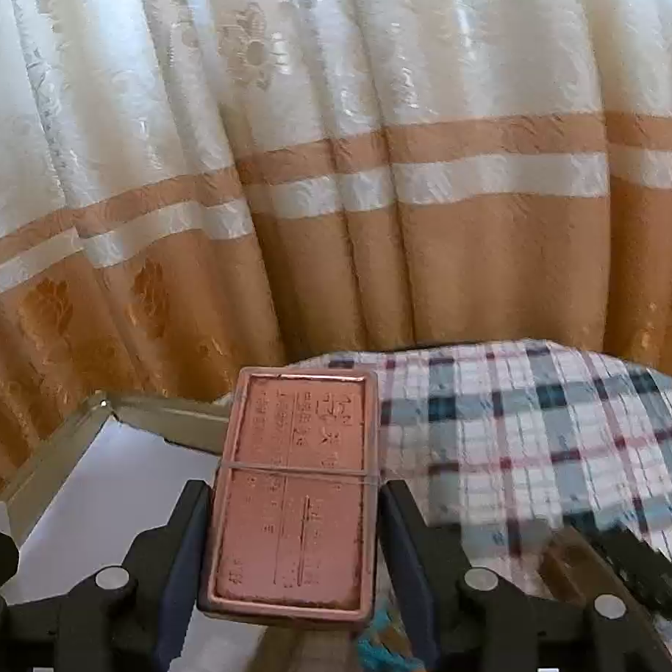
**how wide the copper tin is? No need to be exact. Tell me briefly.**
Something like 0.04 m.

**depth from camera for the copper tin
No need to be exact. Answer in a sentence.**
The camera is 0.11 m from the copper tin.

